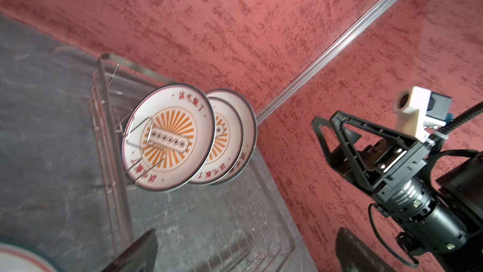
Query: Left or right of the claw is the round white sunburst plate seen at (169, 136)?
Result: Left, I think.
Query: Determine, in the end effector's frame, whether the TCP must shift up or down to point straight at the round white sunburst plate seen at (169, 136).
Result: Move the gripper down.
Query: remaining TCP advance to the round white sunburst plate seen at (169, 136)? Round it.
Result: About 0.22 meters, forward only.
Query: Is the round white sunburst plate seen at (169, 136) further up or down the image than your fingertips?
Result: The round white sunburst plate seen at (169, 136) is further up in the image.
